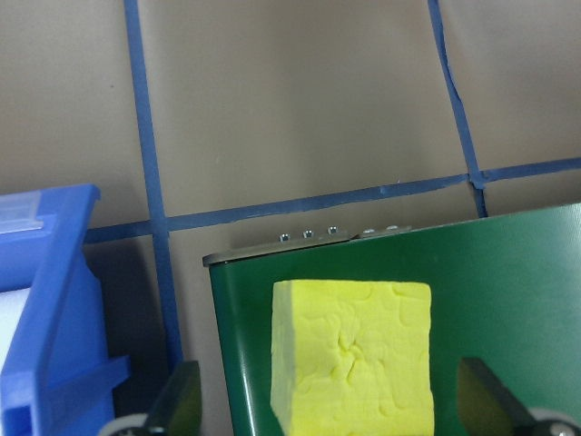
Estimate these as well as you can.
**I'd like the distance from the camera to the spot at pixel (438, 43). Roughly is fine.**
34 centimetres.

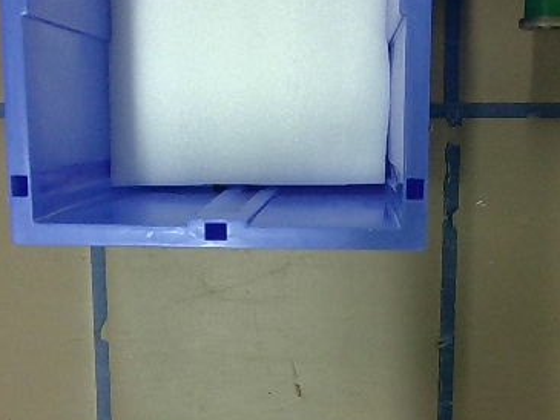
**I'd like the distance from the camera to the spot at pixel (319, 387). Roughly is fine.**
49 centimetres.

